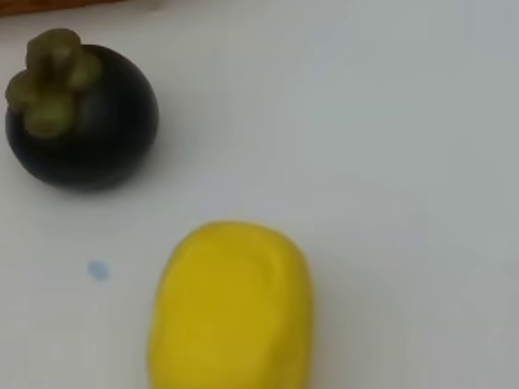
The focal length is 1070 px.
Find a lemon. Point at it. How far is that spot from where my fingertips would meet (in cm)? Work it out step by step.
Where the fingertips would meet: pixel (354, 370), depth ≈ 12.0 cm
Lemon: pixel (232, 323), depth ≈ 36.4 cm
Forward = object depth - fingertip depth = 36.4 - 12.0 = 24.4 cm
Right of the fingertips ≈ -3.2 cm
Down from the fingertips ≈ 4.7 cm
Straight-line distance = √(forward² + right² + down²) = √(24.4² + (-3.2)² + 4.7²) = 25.1 cm
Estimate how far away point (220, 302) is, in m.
0.369
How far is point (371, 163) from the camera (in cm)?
48.2
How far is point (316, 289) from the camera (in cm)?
43.8
